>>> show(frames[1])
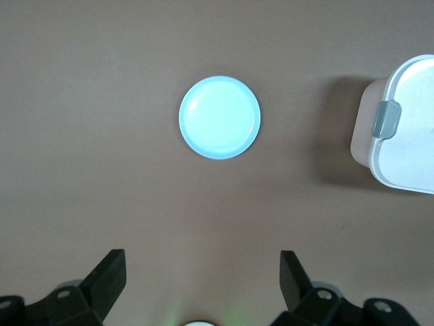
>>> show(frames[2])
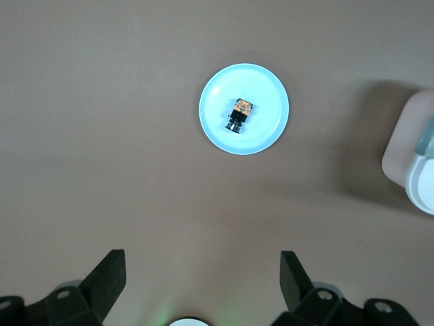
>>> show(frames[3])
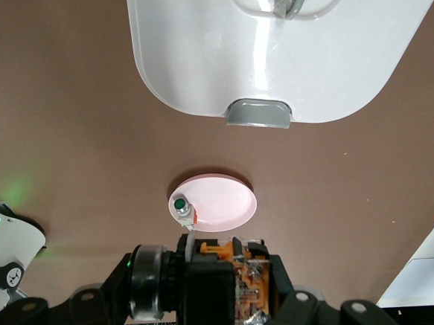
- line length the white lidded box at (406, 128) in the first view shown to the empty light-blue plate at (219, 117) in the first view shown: 37 cm
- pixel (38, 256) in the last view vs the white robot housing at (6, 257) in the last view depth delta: 16 cm
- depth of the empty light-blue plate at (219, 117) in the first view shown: 61 cm
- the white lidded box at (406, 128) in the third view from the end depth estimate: 46 cm
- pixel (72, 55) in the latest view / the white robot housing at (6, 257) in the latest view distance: 46 cm
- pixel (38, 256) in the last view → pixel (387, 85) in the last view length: 87 cm
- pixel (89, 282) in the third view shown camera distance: 85 cm
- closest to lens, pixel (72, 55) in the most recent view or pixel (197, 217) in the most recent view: pixel (72, 55) in the most recent view
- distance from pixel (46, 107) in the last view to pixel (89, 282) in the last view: 61 cm
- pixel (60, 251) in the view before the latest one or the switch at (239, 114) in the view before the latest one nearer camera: the switch at (239, 114) in the view before the latest one
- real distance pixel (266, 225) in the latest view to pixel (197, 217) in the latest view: 16 cm
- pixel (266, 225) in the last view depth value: 67 cm
